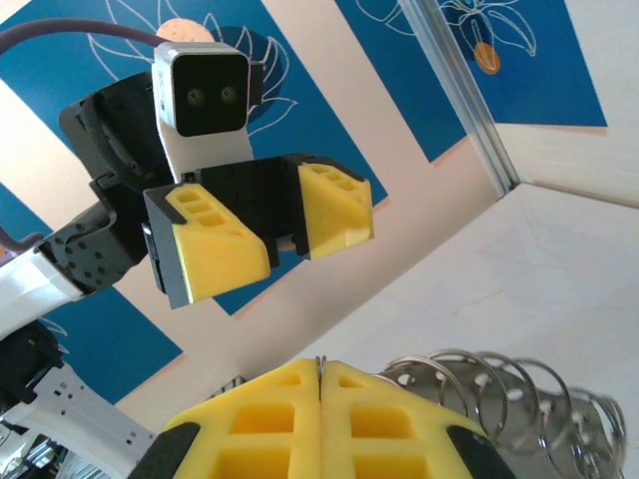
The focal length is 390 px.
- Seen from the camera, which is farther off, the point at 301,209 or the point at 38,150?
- the point at 38,150
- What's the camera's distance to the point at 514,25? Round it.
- roughly 57 cm
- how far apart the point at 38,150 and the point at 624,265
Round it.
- roughly 90 cm
